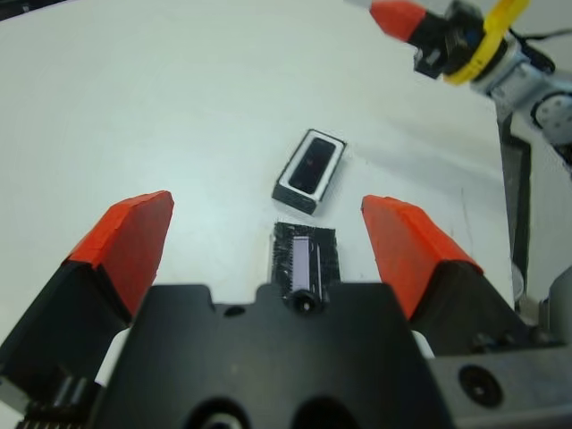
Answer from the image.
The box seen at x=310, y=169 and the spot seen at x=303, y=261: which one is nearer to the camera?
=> the spot seen at x=303, y=261
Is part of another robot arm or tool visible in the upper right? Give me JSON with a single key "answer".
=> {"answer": "yes"}
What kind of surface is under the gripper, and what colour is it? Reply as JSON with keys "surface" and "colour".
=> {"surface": "tabletop", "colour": "white"}
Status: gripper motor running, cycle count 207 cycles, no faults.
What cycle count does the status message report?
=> 207 cycles
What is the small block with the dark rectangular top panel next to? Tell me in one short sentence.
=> It is next to a dark, squarish object with a light strip on it.
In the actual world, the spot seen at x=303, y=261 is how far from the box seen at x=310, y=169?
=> 4.5 inches
